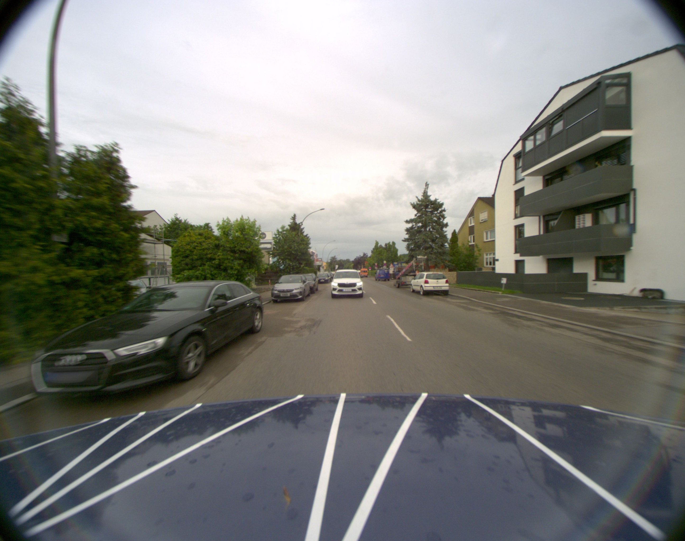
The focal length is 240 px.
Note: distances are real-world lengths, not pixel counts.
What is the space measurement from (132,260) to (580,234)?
62.1 ft

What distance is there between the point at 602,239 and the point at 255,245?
1765 cm

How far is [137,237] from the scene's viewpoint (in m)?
6.37

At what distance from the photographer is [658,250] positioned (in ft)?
35.0

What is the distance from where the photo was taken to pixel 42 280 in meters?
4.32

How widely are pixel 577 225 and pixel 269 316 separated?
17622mm

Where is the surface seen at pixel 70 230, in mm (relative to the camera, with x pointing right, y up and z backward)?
(-5551, 862, -4880)

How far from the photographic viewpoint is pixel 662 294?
1059 cm

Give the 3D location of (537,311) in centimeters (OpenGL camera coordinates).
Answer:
(746, -146, -926)

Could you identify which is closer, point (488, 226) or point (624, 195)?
point (624, 195)

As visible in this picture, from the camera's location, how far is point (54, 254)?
4761 millimetres

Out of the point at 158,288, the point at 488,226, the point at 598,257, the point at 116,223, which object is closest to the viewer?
the point at 116,223

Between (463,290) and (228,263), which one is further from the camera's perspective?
(463,290)

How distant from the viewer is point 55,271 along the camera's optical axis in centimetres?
481

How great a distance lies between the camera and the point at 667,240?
34.1 ft

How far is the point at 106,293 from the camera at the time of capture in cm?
572

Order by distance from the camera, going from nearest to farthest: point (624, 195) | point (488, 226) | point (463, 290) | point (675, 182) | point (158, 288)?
point (675, 182)
point (624, 195)
point (463, 290)
point (158, 288)
point (488, 226)

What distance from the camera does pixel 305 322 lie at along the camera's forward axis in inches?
315

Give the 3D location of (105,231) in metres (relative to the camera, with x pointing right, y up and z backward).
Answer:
(-5.47, 0.95, -5.52)

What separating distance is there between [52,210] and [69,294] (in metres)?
1.79

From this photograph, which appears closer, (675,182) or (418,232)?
(675,182)

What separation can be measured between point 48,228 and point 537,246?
2112 cm

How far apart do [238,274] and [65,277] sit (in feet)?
31.3
